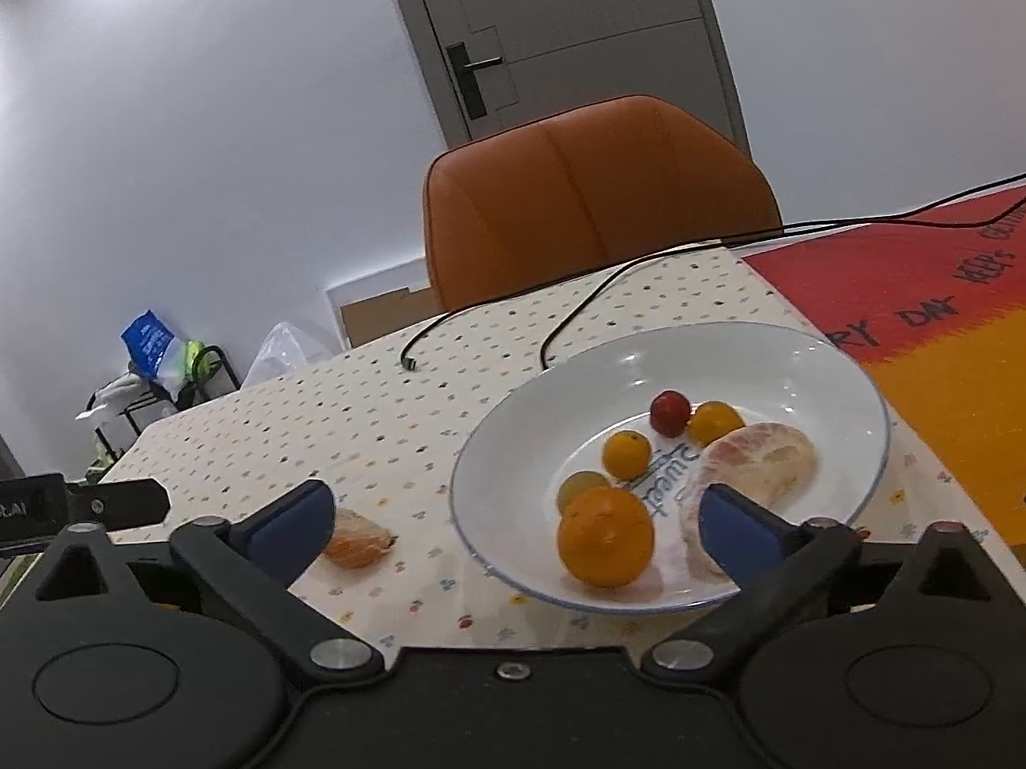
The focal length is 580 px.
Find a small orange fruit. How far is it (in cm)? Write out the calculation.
Position in the image: (607, 527)
Edge pixels: (557, 537), (654, 537)
Size in pixels = 654 - 557 = 97 px
Actual size: about 3.7 cm
Distance = focal length * actual size / size in pixels = 580 * 3.7 / 97 = 22.1 cm
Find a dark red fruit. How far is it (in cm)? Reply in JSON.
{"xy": [668, 411], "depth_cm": 28.8}
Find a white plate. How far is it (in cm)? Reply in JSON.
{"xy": [551, 429], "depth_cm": 31.2}
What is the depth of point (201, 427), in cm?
53.8
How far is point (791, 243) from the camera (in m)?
0.48
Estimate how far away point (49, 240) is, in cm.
165.5
